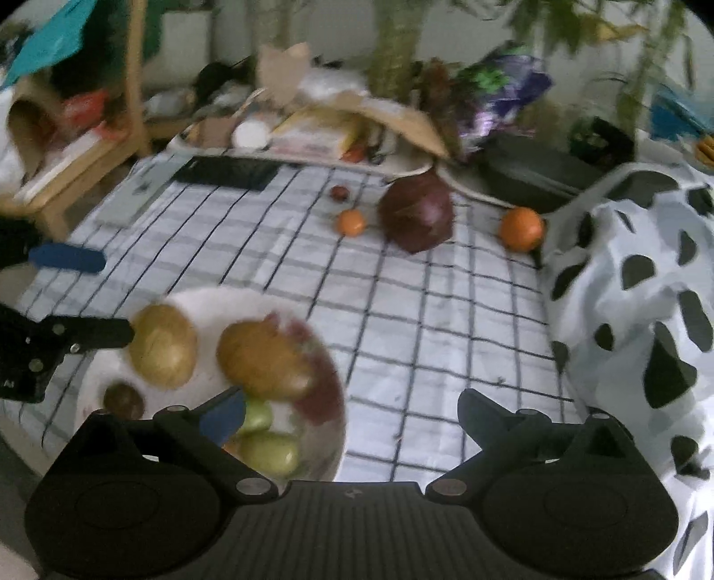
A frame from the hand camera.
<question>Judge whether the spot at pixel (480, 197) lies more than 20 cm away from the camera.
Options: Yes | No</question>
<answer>Yes</answer>
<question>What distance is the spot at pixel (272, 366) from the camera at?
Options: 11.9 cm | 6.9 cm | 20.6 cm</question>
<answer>20.6 cm</answer>
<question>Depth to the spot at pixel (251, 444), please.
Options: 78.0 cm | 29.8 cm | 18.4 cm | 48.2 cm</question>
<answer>18.4 cm</answer>
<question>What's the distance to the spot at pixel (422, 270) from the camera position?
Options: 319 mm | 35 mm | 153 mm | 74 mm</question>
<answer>319 mm</answer>
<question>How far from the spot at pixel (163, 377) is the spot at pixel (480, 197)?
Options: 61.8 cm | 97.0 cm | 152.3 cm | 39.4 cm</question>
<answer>39.4 cm</answer>
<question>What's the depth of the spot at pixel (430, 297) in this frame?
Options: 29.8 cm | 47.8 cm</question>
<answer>29.8 cm</answer>
